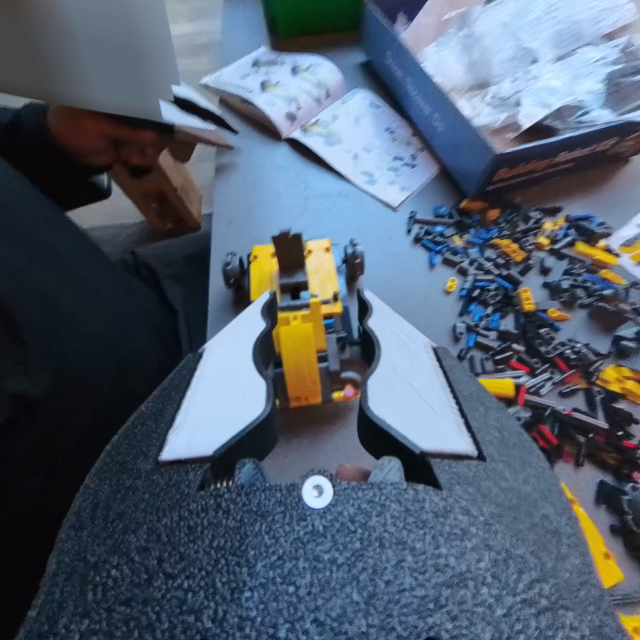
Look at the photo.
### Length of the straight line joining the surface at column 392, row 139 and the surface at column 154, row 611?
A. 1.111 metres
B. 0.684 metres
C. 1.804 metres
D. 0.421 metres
D

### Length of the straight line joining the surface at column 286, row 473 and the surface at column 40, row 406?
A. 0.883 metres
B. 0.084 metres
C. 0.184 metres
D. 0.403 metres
C

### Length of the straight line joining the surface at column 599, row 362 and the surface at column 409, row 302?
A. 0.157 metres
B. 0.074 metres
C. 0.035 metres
A

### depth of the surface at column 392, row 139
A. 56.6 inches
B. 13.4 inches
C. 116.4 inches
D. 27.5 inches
B

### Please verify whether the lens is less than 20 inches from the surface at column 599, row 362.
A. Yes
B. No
A

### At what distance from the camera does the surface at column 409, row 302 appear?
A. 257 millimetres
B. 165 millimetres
A

